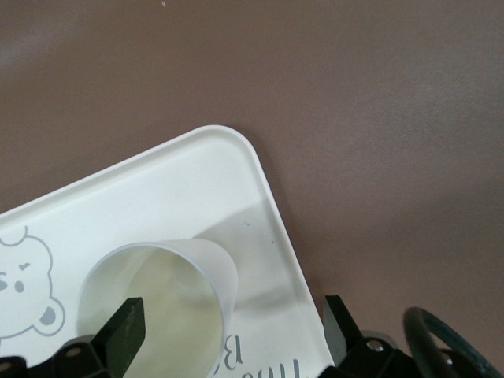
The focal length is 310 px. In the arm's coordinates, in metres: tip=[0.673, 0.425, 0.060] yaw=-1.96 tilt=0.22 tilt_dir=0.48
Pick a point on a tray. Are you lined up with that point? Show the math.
Tray: pixel (198, 185)
Where the gripper would land: (251, 274)
Offset right in the image ≈ -0.039 m
Offset up in the image ≈ 0.065 m
Image right, in the arm's axes = (cos(yaw), sin(yaw)) = (cos(-1.96), sin(-1.96)) = (-0.379, -0.925)
Image up, in the arm's axes = (-sin(yaw), cos(yaw)) = (0.925, -0.379)
Move = offset right × image right + offset up × image up = -0.039 × (-0.379, -0.925) + 0.065 × (0.925, -0.379) = (0.075, 0.011) m
Goal = tip + move = (0.673, 0.425) + (0.075, 0.011) = (0.748, 0.436) m
Length of the move = √(0.075² + 0.011²) = 0.076 m
Lined up (within 0.02 m)? 0.076 ≥ 0.02, so no
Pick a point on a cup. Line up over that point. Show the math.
Cup: pixel (184, 279)
Where the gripper would land: (251, 274)
Offset right in the image ≈ -0.049 m
Offset up in the image ≈ -0.004 m
Image right, in the arm's axes = (cos(yaw), sin(yaw)) = (cos(-1.96), sin(-1.96)) = (-0.379, -0.925)
Image up, in the arm's axes = (-sin(yaw), cos(yaw)) = (0.925, -0.379)
Move = offset right × image right + offset up × image up = -0.049 × (-0.379, -0.925) + (-0.004) × (0.925, -0.379) = (0.015, 0.047) m
Goal = tip + move = (0.673, 0.425) + (0.015, 0.047) = (0.688, 0.472) m
Length of the move = √(0.015² + 0.047²) = 0.049 m
Lined up already (within 0.02 m)? 0.049 ≥ 0.02, so no
